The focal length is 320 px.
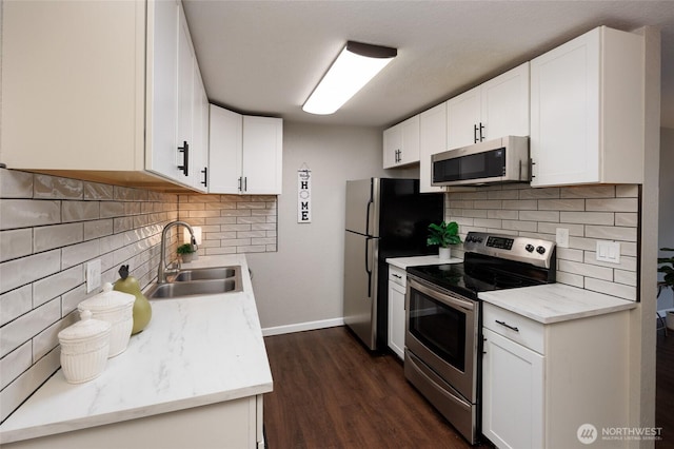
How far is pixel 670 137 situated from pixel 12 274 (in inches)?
227

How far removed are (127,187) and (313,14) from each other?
1256 mm

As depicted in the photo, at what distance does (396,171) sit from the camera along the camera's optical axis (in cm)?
382

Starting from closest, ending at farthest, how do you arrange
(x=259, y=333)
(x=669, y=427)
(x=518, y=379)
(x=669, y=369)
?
1. (x=259, y=333)
2. (x=518, y=379)
3. (x=669, y=427)
4. (x=669, y=369)

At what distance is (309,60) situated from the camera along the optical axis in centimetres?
200

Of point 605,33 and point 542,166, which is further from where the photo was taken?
point 542,166

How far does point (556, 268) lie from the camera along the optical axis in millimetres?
2059

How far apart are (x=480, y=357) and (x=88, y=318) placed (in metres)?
1.90

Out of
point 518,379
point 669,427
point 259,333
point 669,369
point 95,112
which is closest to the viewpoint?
point 95,112

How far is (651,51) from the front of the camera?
5.38ft

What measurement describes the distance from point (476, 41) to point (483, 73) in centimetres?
47

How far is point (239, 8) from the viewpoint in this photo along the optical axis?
149 centimetres

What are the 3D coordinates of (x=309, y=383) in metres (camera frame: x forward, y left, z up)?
(2.58, 0.23, -1.28)

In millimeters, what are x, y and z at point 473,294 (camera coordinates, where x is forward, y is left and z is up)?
(1863, -795, -408)

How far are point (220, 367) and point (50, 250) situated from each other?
0.63 metres

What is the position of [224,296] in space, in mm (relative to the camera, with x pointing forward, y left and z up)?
(1818, 638, -410)

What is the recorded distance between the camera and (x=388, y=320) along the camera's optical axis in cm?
302

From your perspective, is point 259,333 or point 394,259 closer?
point 259,333

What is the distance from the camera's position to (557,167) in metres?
1.75

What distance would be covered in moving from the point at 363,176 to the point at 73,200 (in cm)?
298

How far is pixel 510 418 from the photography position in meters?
1.69

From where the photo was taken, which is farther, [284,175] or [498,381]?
[284,175]

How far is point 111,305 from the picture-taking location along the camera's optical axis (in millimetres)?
1073
